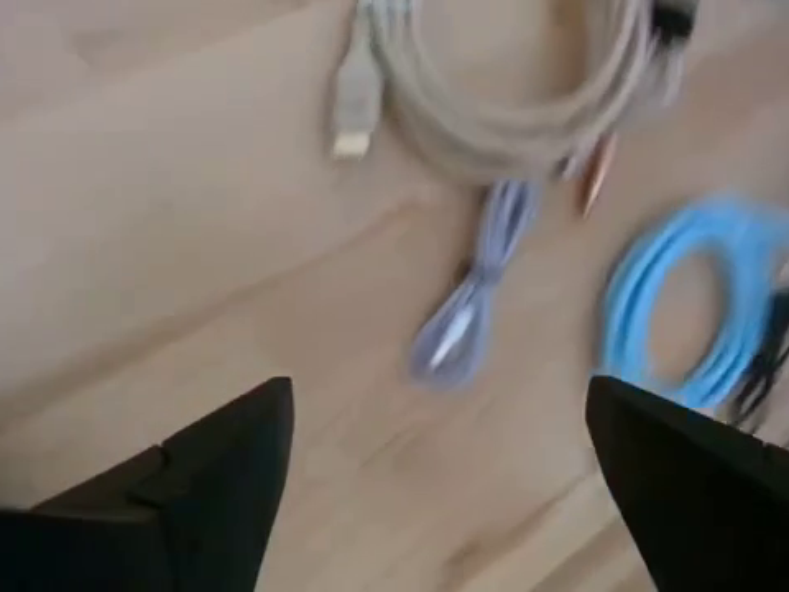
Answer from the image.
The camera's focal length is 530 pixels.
Query: In the gripper's frame, where vertically is the beige coil @ <516, 99> compared with the gripper's line of pointing? Measure in metres.
Result: 0.060m up
Query: From the fingertips, how far forward (along the gripper axis) is the beige coil @ <516, 99>? Measure in metres.
Result: 0.169m
Query: Horizontal alignment with the beige coil @ <516, 99> requires moving which way, left or right?
Result: Right
